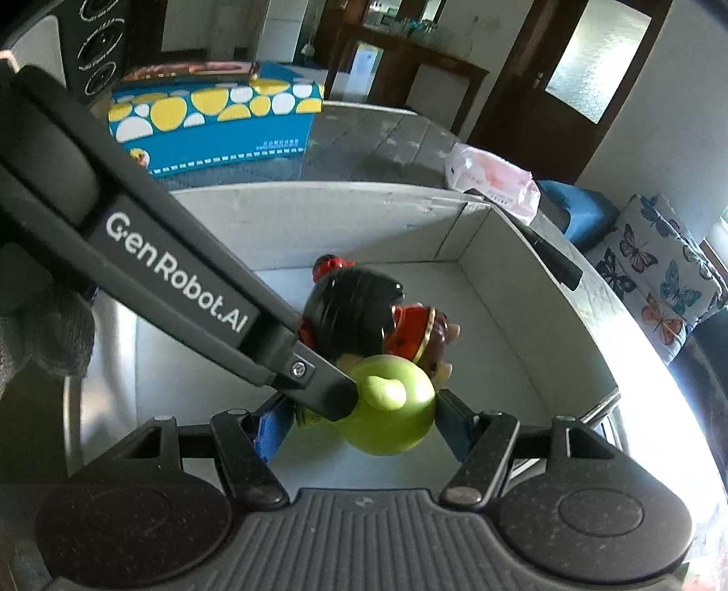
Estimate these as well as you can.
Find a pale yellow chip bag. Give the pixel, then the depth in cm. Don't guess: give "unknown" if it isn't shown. unknown
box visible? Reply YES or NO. YES
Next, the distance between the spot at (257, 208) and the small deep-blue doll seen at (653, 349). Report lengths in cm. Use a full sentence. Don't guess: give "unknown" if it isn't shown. unknown
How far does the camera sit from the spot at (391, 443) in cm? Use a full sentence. The spot at (391, 443) lies at roughly 12.4 cm from the camera.
